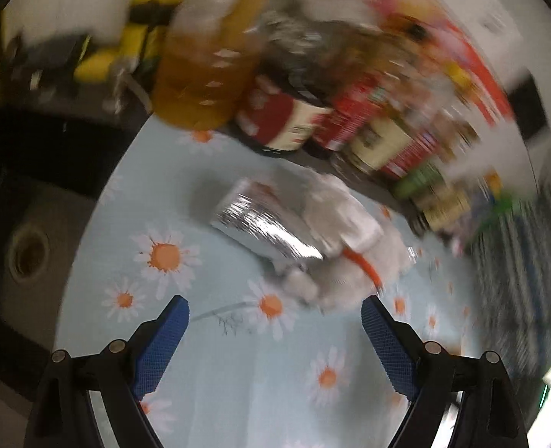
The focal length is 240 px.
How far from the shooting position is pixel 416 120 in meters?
0.249

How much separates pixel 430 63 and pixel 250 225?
1.054 ft

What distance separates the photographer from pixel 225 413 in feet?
0.469

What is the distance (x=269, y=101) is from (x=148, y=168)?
0.479ft

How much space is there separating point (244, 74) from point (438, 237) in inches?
19.69

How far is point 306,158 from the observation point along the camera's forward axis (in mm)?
330

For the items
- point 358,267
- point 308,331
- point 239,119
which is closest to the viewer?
point 358,267

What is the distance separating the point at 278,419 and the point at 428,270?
0.362m

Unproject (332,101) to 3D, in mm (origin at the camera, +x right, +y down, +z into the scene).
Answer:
(67, -144, 246)

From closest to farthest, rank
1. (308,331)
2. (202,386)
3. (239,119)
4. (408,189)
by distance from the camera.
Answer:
(202,386) → (308,331) → (239,119) → (408,189)

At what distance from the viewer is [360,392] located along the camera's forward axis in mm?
202

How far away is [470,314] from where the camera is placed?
0.409 meters

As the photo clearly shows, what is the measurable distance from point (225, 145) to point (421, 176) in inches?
13.00

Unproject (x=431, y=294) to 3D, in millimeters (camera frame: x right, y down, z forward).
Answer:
(280, 122, 342)

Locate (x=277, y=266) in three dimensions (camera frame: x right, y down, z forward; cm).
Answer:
(0.1, 3.8, 20.7)

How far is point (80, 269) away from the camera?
14.0 cm

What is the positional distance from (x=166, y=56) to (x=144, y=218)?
176 millimetres

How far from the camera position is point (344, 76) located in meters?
0.224

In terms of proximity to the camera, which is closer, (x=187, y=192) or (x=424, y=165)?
(x=187, y=192)

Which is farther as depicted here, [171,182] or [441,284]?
[441,284]

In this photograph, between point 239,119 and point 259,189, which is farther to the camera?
point 239,119

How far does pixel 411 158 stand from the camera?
1.081 ft

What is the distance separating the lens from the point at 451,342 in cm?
32.1
